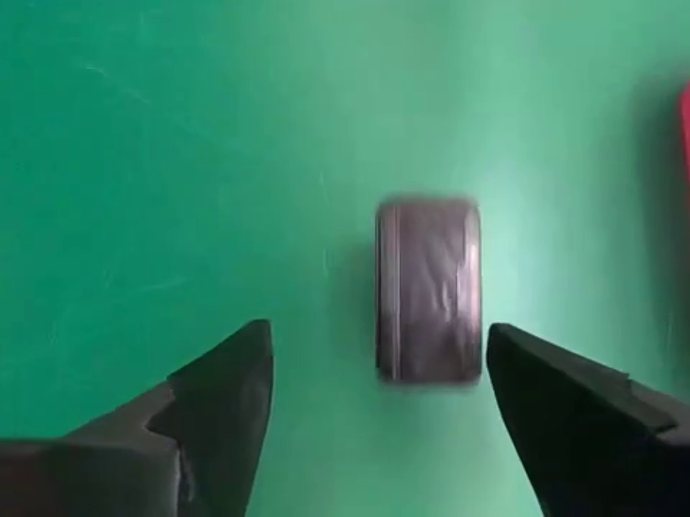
From the viewpoint of this photo, the spot at <431, 224> is 13.7cm away.
The depth at the spot at <505, 354> is 9.8cm.
Along the camera's viewing axis, the spot at <610, 477> is 6.6cm out.
In terms of distance to the camera, between the spot at <603, 488> and the spot at <226, 206> the larger belongs to the spot at <226, 206>.
The real-world distance between the spot at <65, 358> and the spot at <603, 488> is approximately 24.1cm.
